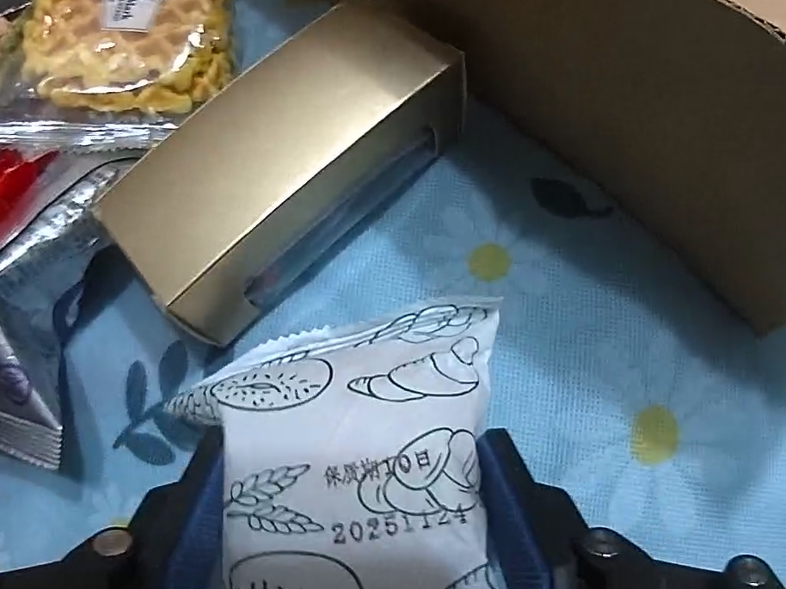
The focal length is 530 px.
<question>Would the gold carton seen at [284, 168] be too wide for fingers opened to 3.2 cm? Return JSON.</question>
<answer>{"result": true}</answer>
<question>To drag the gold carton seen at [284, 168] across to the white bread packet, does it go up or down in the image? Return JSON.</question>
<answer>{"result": "down"}</answer>
